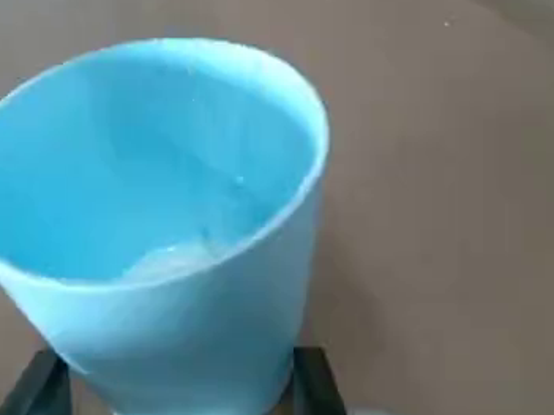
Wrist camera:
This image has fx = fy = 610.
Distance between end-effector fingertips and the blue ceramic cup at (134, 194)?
My estimate: 0.05m.

